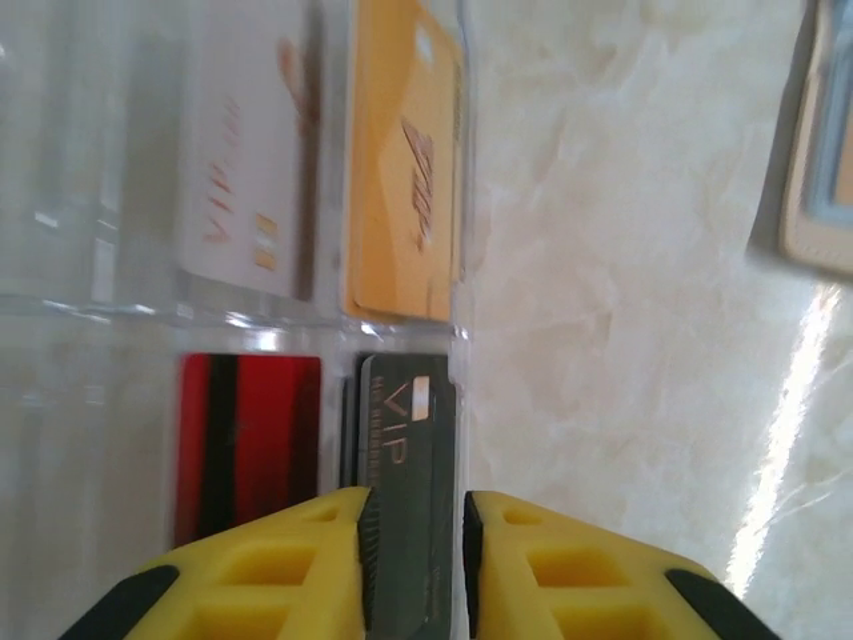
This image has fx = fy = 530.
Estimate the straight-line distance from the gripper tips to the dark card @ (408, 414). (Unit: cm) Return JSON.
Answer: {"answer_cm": 3.9}
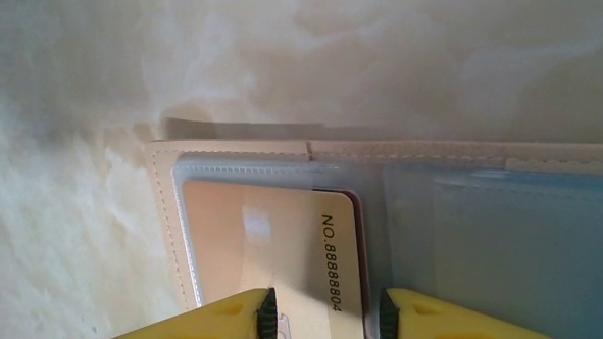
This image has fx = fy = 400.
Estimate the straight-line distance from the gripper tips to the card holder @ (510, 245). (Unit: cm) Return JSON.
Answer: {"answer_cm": 4.3}
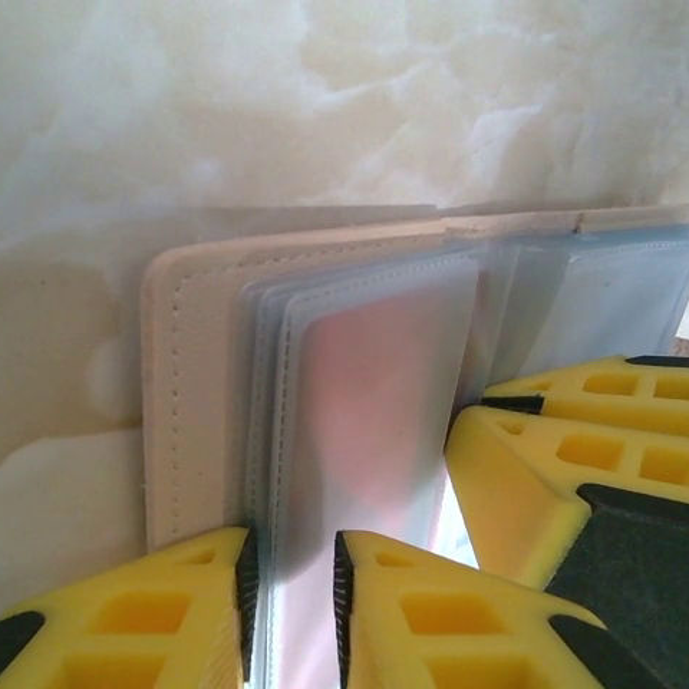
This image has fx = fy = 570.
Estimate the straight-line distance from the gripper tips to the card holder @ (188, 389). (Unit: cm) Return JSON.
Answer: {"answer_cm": 3.6}
